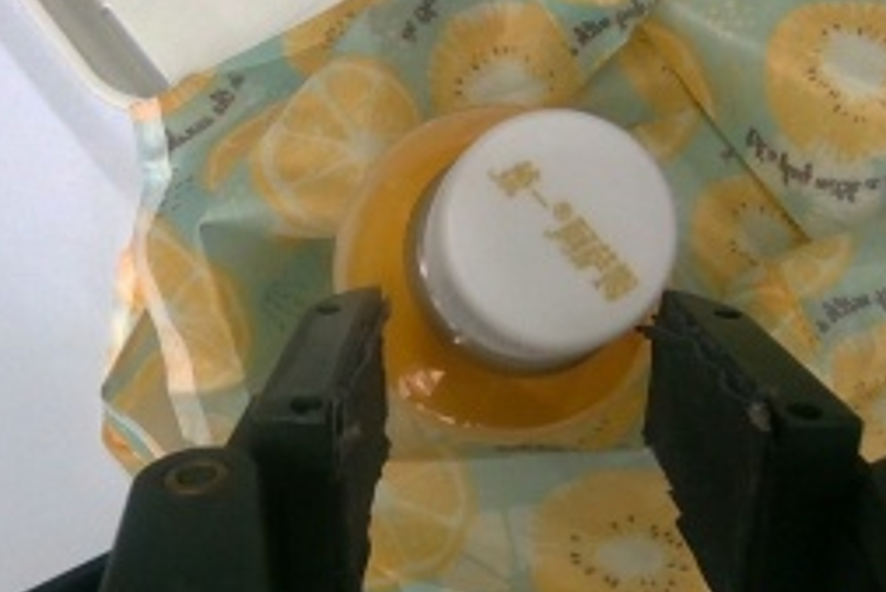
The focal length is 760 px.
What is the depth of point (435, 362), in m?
0.108
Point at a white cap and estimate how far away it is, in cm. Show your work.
Position in the image: (544, 246)
Opposite edges: (462, 157), (633, 328)
Span in pixels = √((633 − 462)² + (328 − 157)²) = 242 px
Real span ≈ 2.8 cm
Distance from the camera = focal length × real span ÷ span in pixels = 760 × 2.8 ÷ 242 = 8.8 cm
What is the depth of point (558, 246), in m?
0.090
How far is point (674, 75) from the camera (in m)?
0.237
